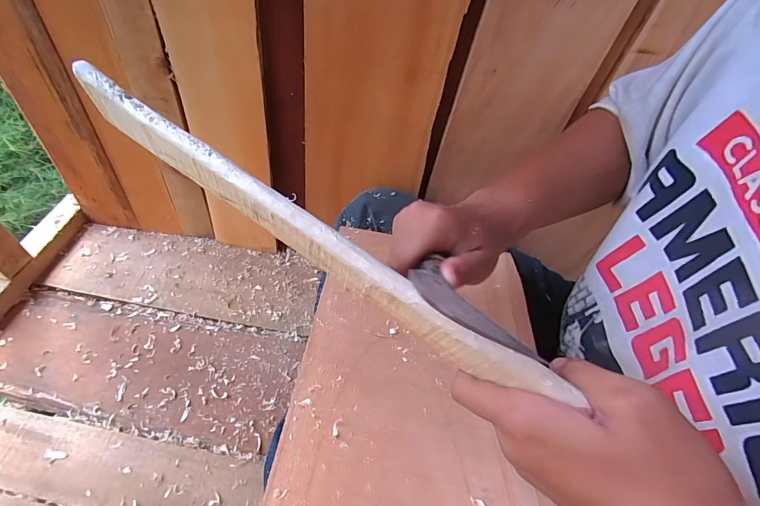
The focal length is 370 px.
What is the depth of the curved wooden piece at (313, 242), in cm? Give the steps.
Opposite edges: (79, 62), (576, 408)
True size ≈ 38.0 cm
Apparent size = √((576 - 79)² + (408 - 62)²) = 606 px
Depth = focal length · true size / apparent size = 370 · 38.0 / 606 = 23.2 cm
